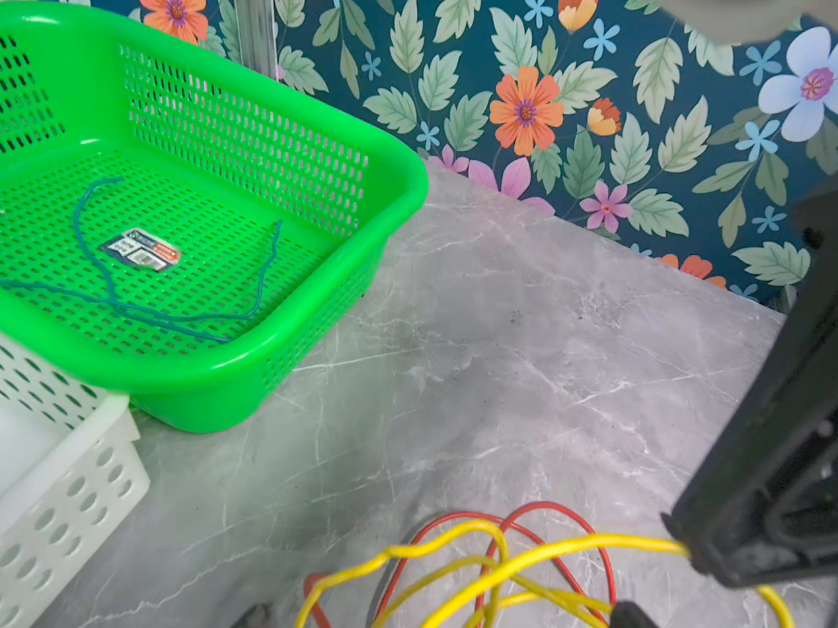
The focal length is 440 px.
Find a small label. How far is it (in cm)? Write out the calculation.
Position in the image: (135, 248)
Edges: (116, 237), (172, 266)
Span in the image = √((172 − 116)² + (266 − 237)²) = 63 px
Real span ≈ 5.2 cm
Depth = focal length × real span ÷ span in the image = 440 × 5.2 ÷ 63 = 36.3 cm
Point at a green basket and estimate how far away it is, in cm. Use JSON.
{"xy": [3, 105], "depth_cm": 35.8}
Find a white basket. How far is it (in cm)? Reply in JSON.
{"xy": [16, 444], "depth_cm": 24.5}
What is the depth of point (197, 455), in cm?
26.6
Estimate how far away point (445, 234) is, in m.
0.466
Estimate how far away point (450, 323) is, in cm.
38.5
